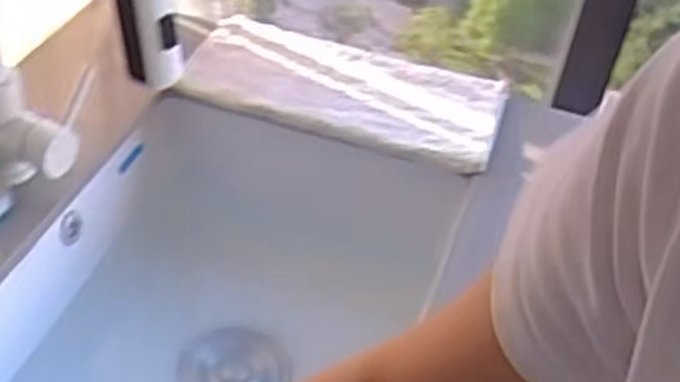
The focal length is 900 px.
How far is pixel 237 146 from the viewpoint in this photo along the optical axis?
0.907 meters

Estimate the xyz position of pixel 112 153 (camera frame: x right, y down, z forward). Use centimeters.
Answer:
(-22.6, -3.7, 88.5)

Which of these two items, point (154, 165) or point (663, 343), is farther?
point (154, 165)

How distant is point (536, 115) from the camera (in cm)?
89.5

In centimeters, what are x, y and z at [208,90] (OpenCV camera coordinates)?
(-13.3, -10.1, 90.2)

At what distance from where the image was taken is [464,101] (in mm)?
921

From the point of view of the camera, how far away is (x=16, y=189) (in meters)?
0.767

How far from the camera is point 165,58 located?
59.8 cm

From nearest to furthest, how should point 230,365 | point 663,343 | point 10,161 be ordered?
point 663,343
point 10,161
point 230,365

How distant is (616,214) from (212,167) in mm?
665

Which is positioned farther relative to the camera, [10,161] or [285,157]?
[285,157]

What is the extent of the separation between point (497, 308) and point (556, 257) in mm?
32

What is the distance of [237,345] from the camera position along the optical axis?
0.857m

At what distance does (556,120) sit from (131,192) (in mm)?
434

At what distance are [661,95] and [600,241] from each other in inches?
2.06

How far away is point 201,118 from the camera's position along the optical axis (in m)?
0.894

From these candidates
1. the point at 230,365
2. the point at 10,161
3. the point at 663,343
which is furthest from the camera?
the point at 230,365

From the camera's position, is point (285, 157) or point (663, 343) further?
point (285, 157)

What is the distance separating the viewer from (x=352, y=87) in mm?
924

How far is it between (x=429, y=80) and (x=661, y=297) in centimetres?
69.3

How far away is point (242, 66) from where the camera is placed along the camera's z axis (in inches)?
36.68

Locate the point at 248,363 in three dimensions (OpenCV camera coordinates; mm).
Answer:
(-87, 165, 850)

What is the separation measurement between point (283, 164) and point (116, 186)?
16.6 cm
